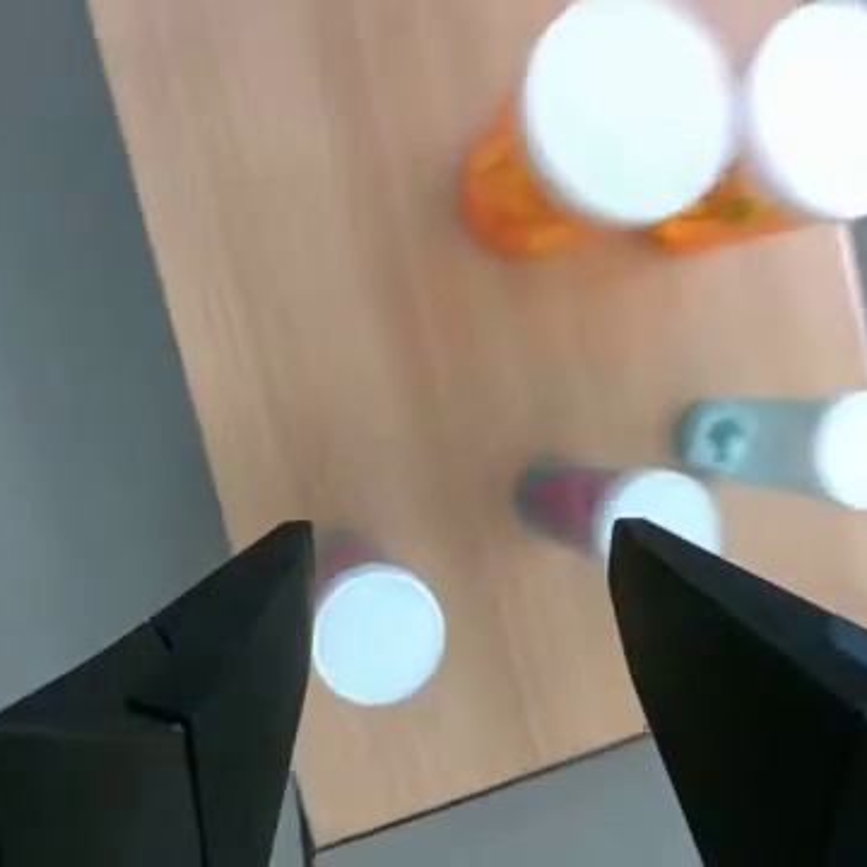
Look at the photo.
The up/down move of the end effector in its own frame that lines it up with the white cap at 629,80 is 0.067 meters up.
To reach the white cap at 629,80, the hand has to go right.
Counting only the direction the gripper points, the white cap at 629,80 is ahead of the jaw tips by 0.068 meters.
